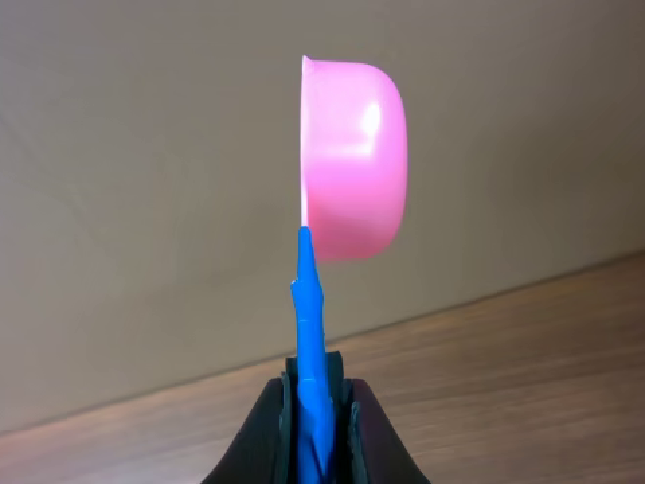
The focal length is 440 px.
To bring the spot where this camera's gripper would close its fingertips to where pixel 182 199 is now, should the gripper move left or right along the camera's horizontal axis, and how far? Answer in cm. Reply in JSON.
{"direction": "left", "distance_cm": 13.7}

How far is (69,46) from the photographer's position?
1.070 feet

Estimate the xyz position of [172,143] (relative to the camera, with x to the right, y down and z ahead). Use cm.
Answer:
(-13.3, -8.8, 38.7)

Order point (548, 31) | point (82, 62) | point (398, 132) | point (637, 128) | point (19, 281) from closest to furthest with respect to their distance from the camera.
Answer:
1. point (398, 132)
2. point (82, 62)
3. point (548, 31)
4. point (637, 128)
5. point (19, 281)

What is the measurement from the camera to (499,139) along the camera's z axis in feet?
1.383

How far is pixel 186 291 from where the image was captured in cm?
50.9

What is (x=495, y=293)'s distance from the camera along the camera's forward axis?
0.576m

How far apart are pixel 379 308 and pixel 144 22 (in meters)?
0.410

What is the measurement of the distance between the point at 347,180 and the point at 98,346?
538 mm

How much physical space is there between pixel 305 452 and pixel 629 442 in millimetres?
482

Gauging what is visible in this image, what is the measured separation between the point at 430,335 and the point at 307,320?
50.9 centimetres

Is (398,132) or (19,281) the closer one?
(398,132)

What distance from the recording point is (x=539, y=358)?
50.1 centimetres

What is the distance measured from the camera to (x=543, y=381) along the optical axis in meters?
0.482

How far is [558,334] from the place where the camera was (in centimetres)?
51.5

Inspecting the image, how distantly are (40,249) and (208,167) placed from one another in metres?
0.206

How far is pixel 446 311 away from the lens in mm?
584

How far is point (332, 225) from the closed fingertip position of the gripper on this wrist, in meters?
0.062

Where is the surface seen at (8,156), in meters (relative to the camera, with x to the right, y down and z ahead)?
(-0.276, -0.075, 0.378)

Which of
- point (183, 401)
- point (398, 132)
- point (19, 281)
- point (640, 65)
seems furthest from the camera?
point (183, 401)

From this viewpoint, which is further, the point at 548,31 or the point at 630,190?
the point at 630,190

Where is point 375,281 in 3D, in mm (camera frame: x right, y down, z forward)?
(65, 48, 535)

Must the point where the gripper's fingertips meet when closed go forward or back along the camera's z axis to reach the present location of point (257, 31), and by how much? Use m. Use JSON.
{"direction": "forward", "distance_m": 0.239}

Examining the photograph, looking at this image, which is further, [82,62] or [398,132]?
[82,62]

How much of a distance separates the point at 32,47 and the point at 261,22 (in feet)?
0.568

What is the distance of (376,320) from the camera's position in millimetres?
585

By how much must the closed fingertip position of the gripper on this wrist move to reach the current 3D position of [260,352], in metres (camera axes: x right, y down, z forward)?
(-0.086, 0.119, 0.509)
